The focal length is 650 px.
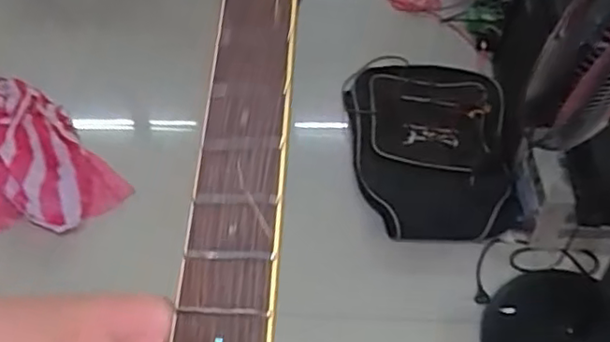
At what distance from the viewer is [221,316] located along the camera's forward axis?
0.302 metres

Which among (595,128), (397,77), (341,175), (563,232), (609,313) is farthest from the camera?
(397,77)

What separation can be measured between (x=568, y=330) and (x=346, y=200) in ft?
2.017

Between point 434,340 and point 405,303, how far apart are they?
0.112m

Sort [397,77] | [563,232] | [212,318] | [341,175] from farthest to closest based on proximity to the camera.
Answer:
1. [397,77]
2. [341,175]
3. [563,232]
4. [212,318]

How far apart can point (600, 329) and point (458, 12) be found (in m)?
1.298

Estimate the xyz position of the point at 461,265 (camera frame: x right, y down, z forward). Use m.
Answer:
(0.389, 0.236, 1.600)

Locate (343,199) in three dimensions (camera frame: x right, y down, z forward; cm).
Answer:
(10.2, 7.5, 170.0)

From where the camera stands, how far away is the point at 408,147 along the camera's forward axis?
182.6cm

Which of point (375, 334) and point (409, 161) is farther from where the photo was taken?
point (409, 161)

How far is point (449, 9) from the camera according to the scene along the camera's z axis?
2312 mm

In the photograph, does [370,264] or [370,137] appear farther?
[370,137]

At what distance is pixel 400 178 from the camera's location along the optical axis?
1.745 meters

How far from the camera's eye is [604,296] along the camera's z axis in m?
1.405

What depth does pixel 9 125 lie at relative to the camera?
1.836m

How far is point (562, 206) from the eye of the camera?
59.91 inches

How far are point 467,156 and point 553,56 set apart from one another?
30.86 inches

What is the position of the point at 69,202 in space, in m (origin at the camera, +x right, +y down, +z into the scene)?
(-0.585, 0.078, 1.605)

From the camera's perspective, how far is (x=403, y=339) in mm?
1490

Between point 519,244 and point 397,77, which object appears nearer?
point 519,244

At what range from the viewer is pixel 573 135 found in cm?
104.3

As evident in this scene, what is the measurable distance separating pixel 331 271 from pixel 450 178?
433 millimetres

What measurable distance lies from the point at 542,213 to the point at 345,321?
0.541 m
